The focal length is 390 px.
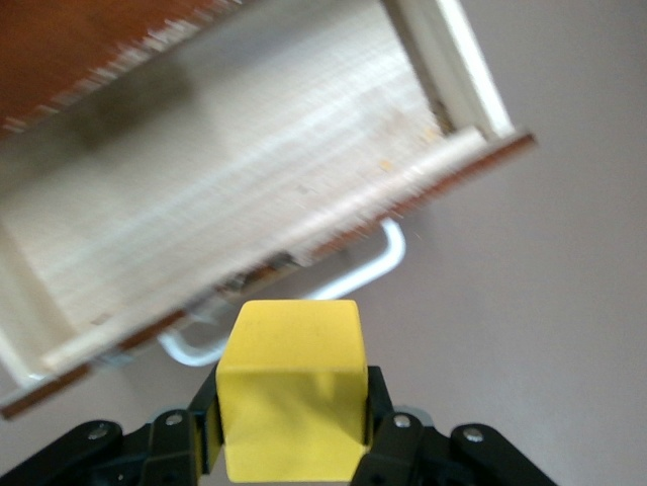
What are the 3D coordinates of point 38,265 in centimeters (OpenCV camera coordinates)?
(-19.9, 1.5, 26.9)

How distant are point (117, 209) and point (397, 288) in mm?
266

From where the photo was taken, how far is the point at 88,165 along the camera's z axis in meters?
0.260

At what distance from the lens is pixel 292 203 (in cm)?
26.9

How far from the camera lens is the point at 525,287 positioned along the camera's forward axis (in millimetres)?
408

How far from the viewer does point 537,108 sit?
0.386 meters

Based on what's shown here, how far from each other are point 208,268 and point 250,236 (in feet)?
0.122

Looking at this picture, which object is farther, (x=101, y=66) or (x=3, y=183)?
(x=3, y=183)

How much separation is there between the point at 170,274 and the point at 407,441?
0.705ft

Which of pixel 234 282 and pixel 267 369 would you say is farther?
pixel 234 282

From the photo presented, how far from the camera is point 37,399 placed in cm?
22.6

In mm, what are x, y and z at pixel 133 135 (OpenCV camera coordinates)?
(-128, -73, 259)

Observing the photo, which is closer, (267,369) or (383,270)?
(267,369)

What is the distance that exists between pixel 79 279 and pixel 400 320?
0.954ft

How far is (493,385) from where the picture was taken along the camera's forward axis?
0.421m

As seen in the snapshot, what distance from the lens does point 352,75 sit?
258mm

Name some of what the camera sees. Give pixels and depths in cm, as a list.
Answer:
- yellow block (293, 400): 12.8 cm
- handle (363, 269): 40.0 cm
- pale tray (233, 172): 26.4 cm

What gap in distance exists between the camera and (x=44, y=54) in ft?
0.551
